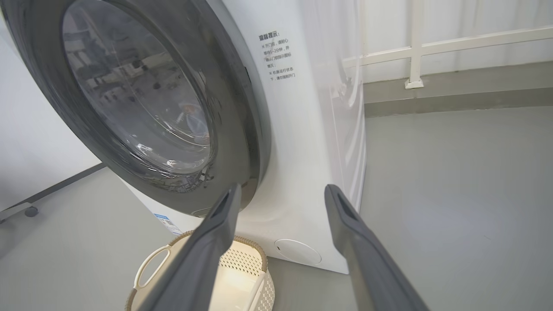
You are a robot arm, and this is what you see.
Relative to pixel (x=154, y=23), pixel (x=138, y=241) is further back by 0.555m.
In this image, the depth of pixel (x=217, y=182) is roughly 0.320m.
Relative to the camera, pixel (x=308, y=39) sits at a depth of 0.195m.
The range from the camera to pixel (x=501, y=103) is 0.665m.
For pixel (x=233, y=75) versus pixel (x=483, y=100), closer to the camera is pixel (x=233, y=75).
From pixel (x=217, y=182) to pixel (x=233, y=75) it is 0.174m.
